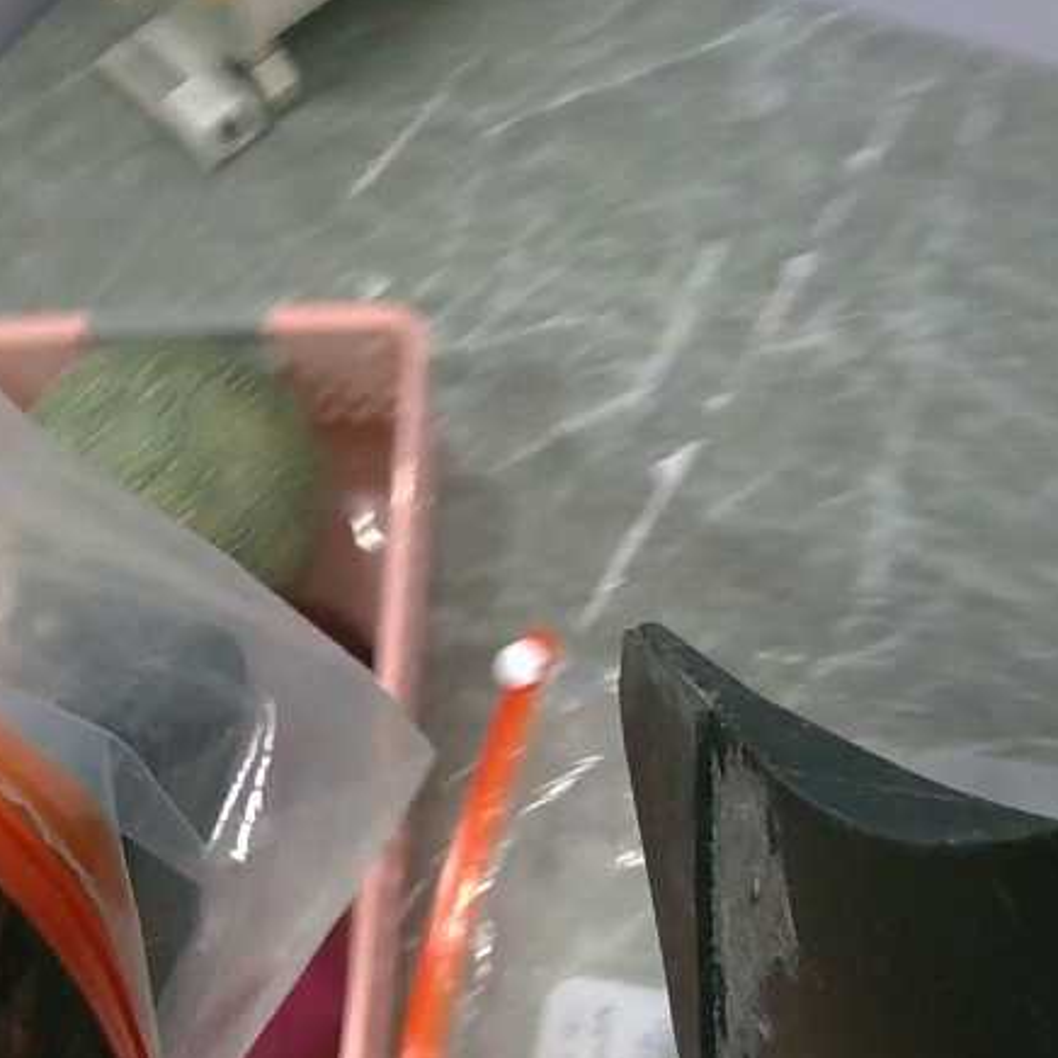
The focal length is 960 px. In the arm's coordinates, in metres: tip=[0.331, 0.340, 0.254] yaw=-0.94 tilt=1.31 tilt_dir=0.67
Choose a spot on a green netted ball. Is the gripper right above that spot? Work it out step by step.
Green netted ball: at (192, 421)
Where the gripper would land: (565, 822)
Error right in the picture ≈ -0.114 m
Error up in the picture ≈ 0.122 m
Picture right, in the arm's axes = (cos(yaw), sin(yaw)) = (cos(-0.94), sin(-0.94)) = (0.590, -0.808)
Picture up, in the arm's axes = (-sin(yaw), cos(yaw)) = (0.808, 0.590)
Move = error right * picture right + error up * picture up = -0.114 * (0.590, -0.808) + 0.122 * (0.808, 0.590) = (0.031, 0.164) m
Goal = tip + move = (0.331, 0.340) + (0.031, 0.164) = (0.362, 0.504) m
Distance to move = sqrt(0.031^2 + 0.164^2) = 0.167 m
Lined up (within 0.02 m)? 0.167 >= 0.02, so no
